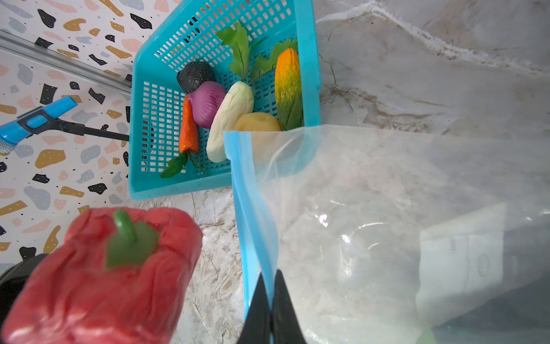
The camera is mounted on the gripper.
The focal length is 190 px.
How far does point <430, 222> lie from the point of view of this shot? In centimeters, please. Reply in plain English. The camera is 18.6 centimetres from point <430, 222>.
Give the depth of point <448, 273> relative to the camera. In centimeters, please. Reply in plain English. 16.7 centimetres.
Next, the distance between point <388, 88> and point <216, 160>. In centimeters, please. Reply in plain English. I'd say 25.5 centimetres.
Okay, point <461, 215> versus point <216, 160>: which one's closer to the camera? Reply in plain English. Pretty sure it's point <461, 215>.
Identify whichever of point <388, 88> and point <198, 274> lies farther from the camera. Reply in plain English. That would be point <198, 274>.
